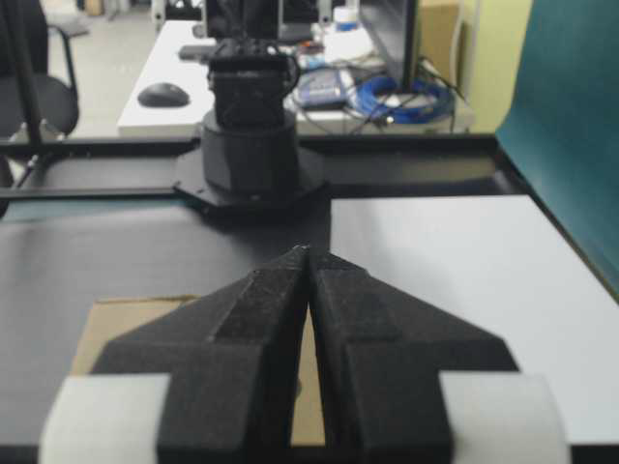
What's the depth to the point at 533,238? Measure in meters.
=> Around 0.727 meters.
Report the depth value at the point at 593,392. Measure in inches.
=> Somewhere near 20.1 inches.
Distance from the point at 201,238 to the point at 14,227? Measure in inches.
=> It's about 8.8 inches.
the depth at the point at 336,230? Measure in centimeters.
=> It's roughly 73.9 centimeters from the lens.
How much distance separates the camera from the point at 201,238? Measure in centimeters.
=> Maybe 72.8 centimeters.
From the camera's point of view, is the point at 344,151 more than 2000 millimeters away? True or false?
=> false
